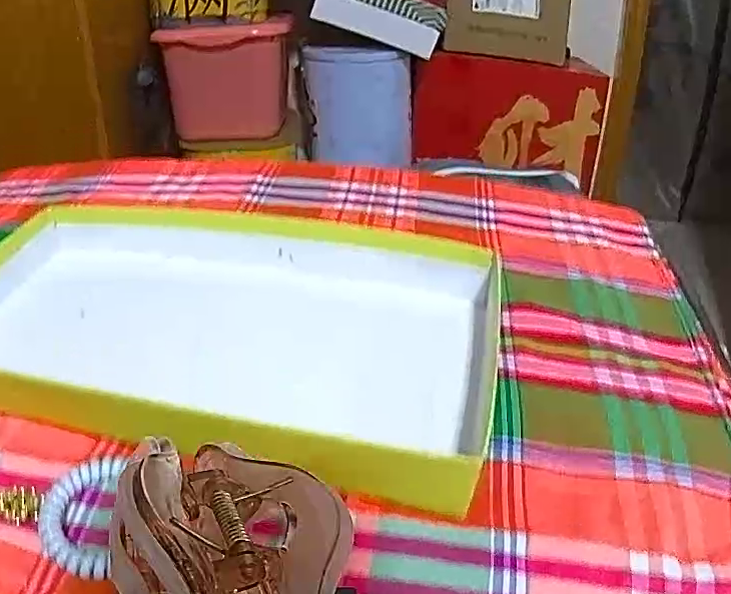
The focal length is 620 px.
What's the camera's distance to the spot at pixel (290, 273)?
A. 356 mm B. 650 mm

A

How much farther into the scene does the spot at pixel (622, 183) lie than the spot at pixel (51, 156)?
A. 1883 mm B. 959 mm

B

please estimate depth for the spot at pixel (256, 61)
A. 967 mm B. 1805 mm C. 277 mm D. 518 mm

A

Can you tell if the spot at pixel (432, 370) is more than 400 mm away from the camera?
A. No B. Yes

A

